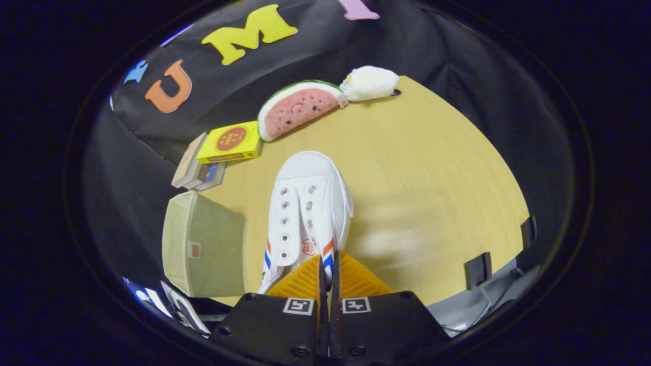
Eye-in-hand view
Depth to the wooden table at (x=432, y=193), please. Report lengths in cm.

26.7

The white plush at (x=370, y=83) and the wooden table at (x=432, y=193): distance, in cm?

39.3

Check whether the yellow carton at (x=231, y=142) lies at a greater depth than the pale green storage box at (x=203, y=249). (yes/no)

yes

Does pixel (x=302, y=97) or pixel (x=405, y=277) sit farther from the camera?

pixel (x=302, y=97)

